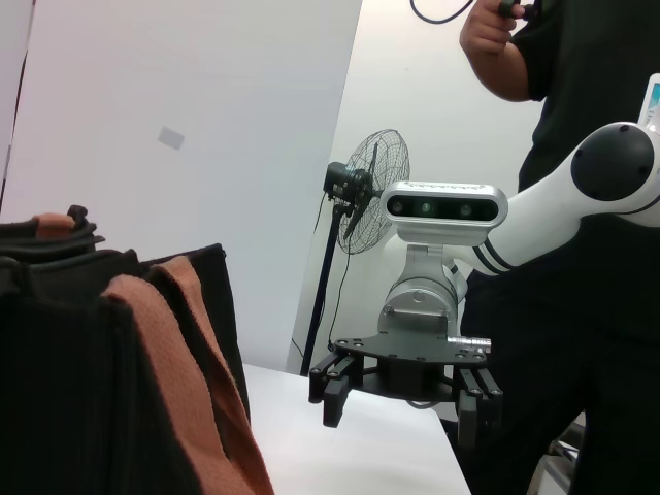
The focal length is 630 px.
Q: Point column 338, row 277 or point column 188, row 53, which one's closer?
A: point column 188, row 53
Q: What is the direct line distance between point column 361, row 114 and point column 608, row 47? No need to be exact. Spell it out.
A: one hundred eighty-one centimetres
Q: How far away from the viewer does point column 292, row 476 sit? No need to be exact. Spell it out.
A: fifty-five centimetres
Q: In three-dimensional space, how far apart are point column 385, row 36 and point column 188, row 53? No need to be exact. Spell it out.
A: one hundred eighty-seven centimetres
